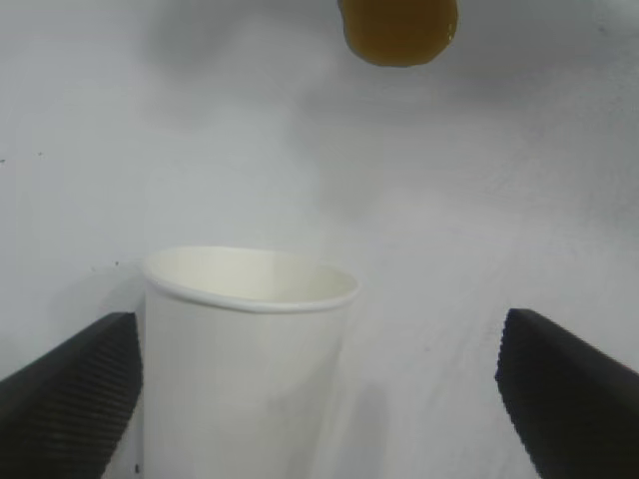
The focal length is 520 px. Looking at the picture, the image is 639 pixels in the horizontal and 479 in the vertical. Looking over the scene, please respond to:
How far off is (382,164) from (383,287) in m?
0.05

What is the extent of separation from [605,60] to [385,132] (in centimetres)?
8.5

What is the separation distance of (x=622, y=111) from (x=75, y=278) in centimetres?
21.2

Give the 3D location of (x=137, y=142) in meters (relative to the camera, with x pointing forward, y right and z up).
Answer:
(0.197, -0.072, 0.032)

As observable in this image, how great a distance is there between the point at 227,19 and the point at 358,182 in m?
0.08

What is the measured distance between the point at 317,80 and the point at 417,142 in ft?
0.15

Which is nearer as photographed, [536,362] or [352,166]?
[536,362]

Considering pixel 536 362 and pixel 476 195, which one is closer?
pixel 536 362

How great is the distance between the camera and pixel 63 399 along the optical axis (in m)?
0.09

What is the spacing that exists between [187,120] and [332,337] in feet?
0.32

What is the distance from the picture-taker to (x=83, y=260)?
195 mm

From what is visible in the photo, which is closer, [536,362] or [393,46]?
[536,362]

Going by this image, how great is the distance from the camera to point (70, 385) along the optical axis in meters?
0.09

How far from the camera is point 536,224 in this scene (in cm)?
19.0

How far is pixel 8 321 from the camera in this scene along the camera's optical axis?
0.19m

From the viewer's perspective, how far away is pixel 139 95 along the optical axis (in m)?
0.20

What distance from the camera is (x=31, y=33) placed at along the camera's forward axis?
0.20 meters

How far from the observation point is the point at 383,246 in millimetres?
191

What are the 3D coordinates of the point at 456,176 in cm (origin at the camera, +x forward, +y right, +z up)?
(19.2, 4.9, 1.9)

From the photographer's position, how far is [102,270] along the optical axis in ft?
0.64

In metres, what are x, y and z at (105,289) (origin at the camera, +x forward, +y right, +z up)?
(0.194, -0.083, -0.024)
